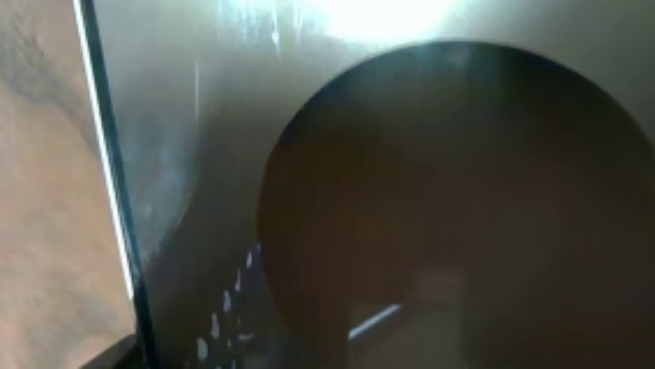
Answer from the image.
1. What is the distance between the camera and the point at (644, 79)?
7.2 cm
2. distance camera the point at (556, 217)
8.0 cm
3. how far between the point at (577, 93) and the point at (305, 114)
2.8 cm
